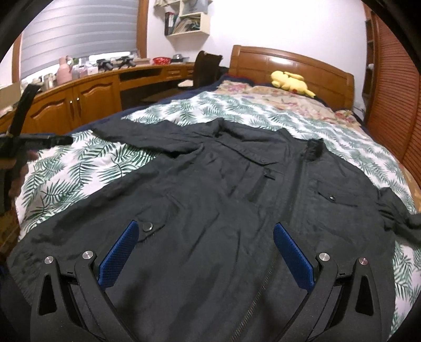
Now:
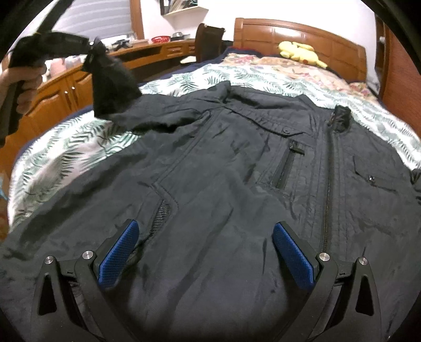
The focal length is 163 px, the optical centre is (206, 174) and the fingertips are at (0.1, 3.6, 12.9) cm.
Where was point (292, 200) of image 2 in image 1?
[260, 210]
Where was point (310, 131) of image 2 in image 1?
[283, 161]
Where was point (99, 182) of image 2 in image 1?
[125, 190]
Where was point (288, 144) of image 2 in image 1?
[263, 171]
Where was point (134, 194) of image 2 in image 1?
[146, 201]
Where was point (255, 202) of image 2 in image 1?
[235, 210]
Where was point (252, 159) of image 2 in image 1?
[234, 181]
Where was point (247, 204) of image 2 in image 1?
[229, 211]
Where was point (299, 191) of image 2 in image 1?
[266, 205]
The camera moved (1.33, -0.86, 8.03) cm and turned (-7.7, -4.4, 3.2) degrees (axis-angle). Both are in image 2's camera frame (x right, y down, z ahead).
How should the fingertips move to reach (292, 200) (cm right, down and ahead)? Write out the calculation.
Same point in image 1: (260, 210)
Lens distortion: too large to triangulate
Estimated depth ≈ 14.3 cm
Right of the camera ≈ 8.6 cm
Down from the camera ≈ 2.5 cm
From the fingertips = (right, down, depth) - fingertips = (8.6, 2.5, 14.3) - (0.1, 3.6, 12.9) = (8.5, -1.1, 1.4) cm
Would closing now pinch that exact spot? no
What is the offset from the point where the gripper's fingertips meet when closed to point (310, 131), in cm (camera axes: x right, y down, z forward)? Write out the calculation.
Same point in image 1: (283, 161)
Lens distortion: too large to triangulate
Estimated depth ≈ 23.9 cm
Right of the camera ≈ 18.6 cm
Down from the camera ≈ -7.7 cm
From the fingertips = (right, down, depth) - fingertips = (18.6, -7.7, 23.9) - (0.1, 3.6, 12.9) = (18.5, -11.3, 11.0) cm
Would closing now pinch that exact spot? no
